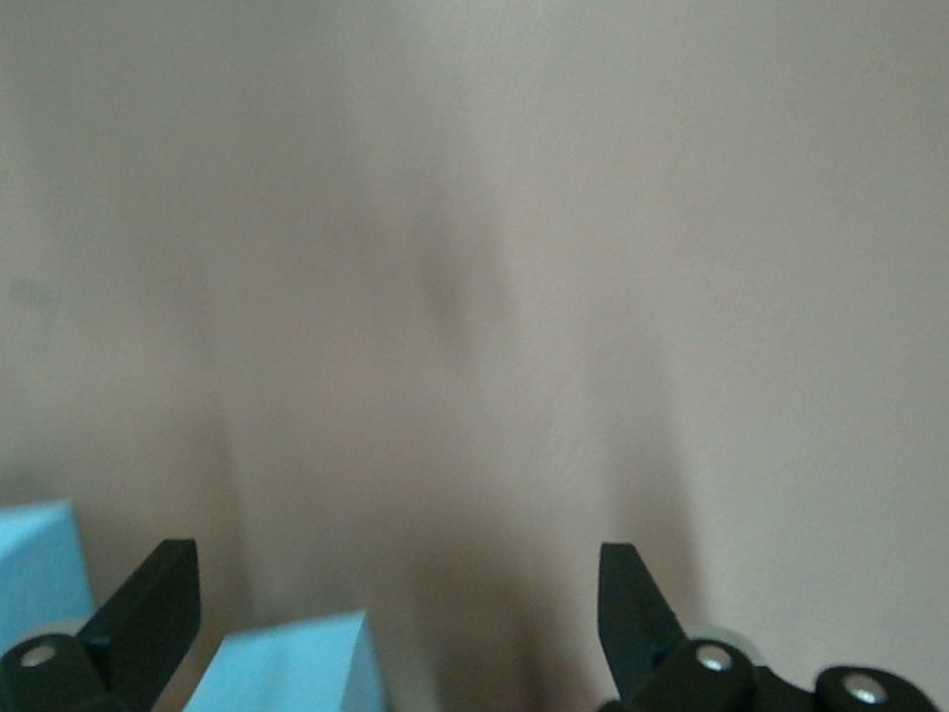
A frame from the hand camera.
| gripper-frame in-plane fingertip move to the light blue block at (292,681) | Left: 0.040 m, down: 0.064 m. |
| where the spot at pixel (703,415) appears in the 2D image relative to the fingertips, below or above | Above. |
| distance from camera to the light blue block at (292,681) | 0.228 m. |
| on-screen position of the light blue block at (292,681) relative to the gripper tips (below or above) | Below. |
